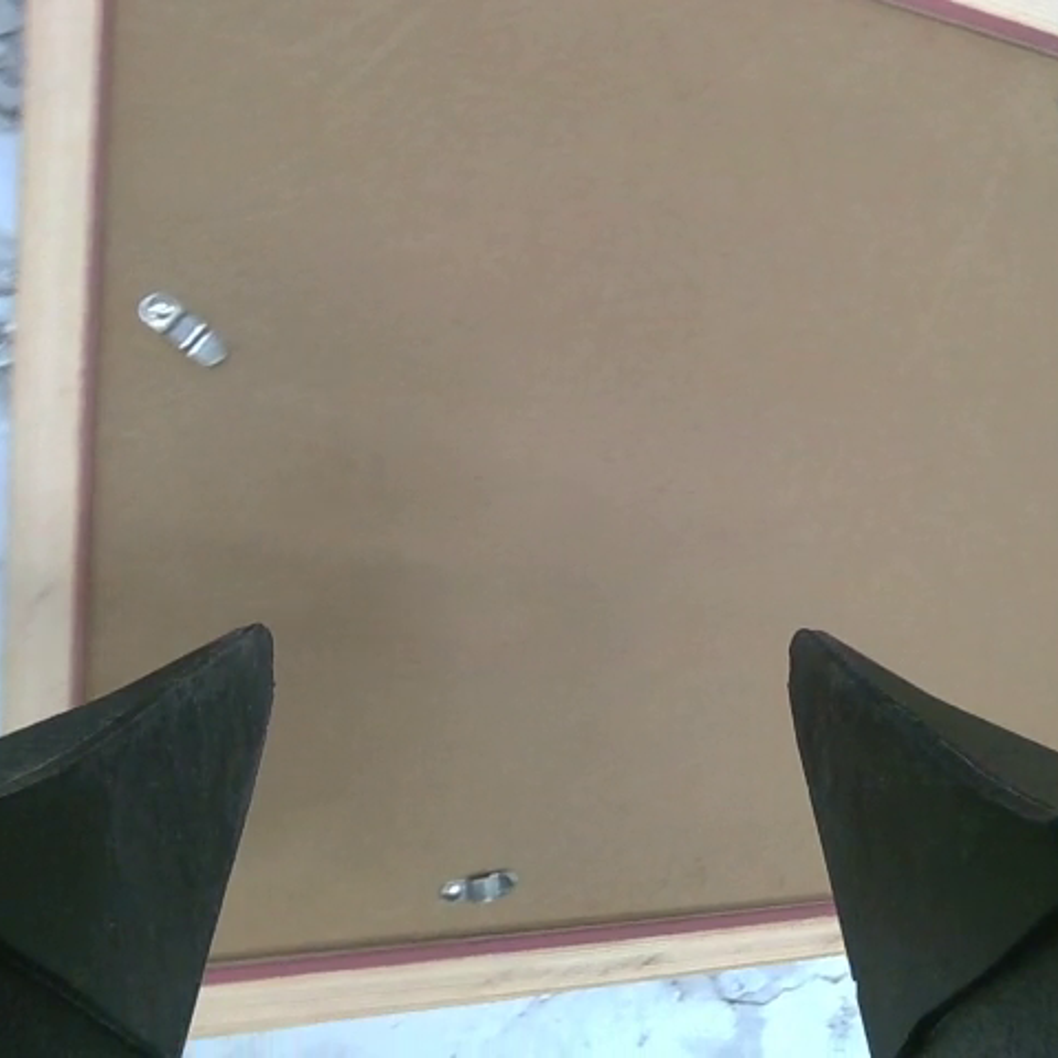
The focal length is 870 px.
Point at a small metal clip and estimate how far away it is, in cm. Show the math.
Position in the image: (162, 314)
Edge pixels: (143, 298), (223, 360)
Apparent size = √((223 − 143)² + (360 − 298)²) = 101 px
Actual size ≈ 2.4 cm
Distance = focal length × actual size / apparent size = 870 × 2.4 / 101 = 20.7 cm
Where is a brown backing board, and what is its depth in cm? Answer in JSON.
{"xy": [653, 358], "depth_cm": 26.5}
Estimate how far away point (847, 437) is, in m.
0.291
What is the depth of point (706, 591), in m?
0.279
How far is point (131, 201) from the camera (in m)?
0.215
